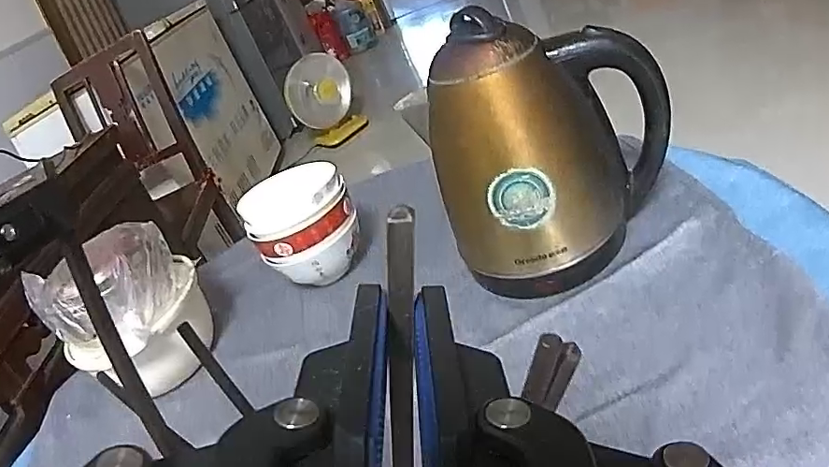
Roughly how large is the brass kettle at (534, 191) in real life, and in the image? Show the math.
Physical size ≈ 21.9 cm
Endpoints: (516, 297), (561, 35)
Size in pixels = √((561 − 516)² + (297 − 35)²) = 266 px
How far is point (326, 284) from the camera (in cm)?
60.6
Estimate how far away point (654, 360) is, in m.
0.36
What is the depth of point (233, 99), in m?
2.51
